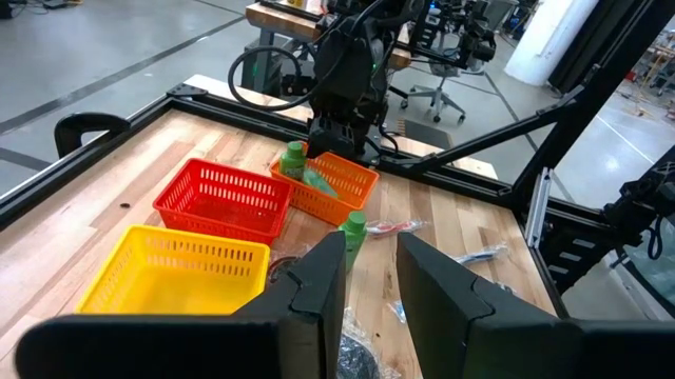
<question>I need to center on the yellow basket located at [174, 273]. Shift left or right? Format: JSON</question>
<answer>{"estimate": "left"}</answer>
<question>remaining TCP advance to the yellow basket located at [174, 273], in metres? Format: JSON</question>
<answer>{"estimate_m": 0.240}</answer>
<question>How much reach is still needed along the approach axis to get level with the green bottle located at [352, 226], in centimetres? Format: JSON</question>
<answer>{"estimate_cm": 27.6}</answer>
